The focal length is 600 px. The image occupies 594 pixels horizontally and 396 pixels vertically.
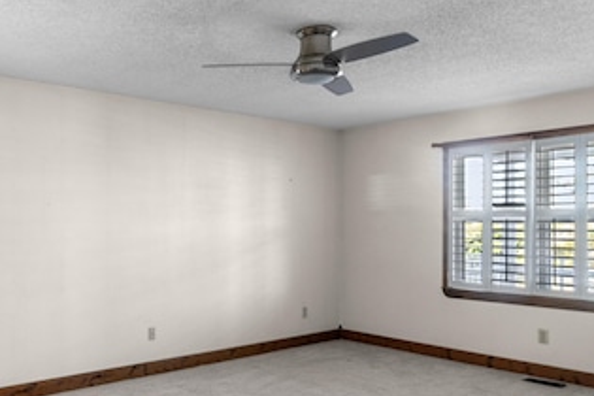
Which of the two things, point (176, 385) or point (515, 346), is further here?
point (515, 346)

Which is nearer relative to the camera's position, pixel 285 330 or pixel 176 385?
pixel 176 385

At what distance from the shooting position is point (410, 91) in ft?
18.1

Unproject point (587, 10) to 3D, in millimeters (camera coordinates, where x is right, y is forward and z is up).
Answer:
(1528, 3711, 1005)

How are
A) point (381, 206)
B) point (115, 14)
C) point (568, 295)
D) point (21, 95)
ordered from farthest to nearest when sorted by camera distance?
point (381, 206)
point (568, 295)
point (21, 95)
point (115, 14)

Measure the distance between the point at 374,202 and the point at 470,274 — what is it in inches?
53.0

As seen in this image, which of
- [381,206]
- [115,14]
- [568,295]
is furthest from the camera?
[381,206]

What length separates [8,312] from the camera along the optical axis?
4377 millimetres

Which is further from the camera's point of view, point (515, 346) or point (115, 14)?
point (515, 346)

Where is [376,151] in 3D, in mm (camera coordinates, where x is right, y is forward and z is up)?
(853, 7240, 512)

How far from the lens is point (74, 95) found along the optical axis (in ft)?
16.1

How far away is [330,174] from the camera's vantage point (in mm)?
7505

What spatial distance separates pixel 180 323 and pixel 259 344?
44.0 inches

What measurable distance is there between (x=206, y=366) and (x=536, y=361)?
3025mm

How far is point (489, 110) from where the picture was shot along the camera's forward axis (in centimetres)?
637

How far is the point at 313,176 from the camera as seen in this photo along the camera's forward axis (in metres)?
7.28

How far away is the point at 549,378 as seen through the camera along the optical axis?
230 inches

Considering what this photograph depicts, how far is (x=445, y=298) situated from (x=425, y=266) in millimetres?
397

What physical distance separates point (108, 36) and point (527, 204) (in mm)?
4197

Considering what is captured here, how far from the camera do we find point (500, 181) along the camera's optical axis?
6.28 metres

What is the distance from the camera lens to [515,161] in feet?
20.4

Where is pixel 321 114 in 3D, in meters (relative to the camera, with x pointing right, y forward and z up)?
(0.21, 6.45, 0.85)

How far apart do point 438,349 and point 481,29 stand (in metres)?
3.72
